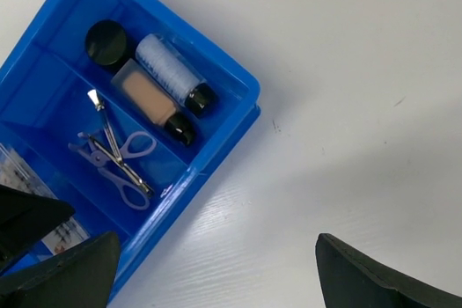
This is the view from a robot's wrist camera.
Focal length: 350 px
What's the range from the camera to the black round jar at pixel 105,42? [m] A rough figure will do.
0.34 metres.
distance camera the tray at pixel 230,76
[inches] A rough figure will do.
11 inches.
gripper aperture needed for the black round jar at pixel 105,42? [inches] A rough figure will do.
2 inches.
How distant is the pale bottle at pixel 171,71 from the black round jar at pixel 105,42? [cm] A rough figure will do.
8 centimetres.
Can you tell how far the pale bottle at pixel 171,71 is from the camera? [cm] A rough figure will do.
33 centimetres.
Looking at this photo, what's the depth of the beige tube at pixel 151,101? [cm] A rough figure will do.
33 centimetres.
